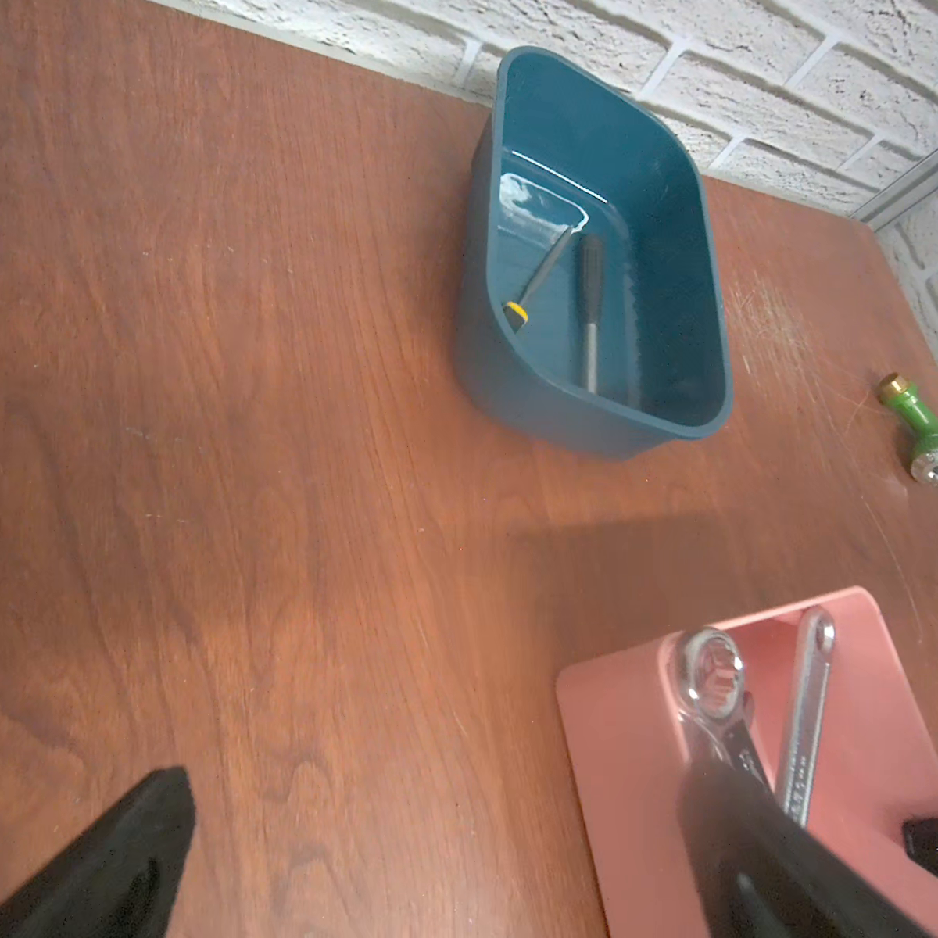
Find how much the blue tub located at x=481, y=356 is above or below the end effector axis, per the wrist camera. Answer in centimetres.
up by 1.3 cm

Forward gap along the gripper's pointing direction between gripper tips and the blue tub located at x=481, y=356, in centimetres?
21.6 cm

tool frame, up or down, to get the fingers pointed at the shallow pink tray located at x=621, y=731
down

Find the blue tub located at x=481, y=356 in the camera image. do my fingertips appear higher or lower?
lower

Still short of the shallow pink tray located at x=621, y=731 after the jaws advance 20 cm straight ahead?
no

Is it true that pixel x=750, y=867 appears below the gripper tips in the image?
yes

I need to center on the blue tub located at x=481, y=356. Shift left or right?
right

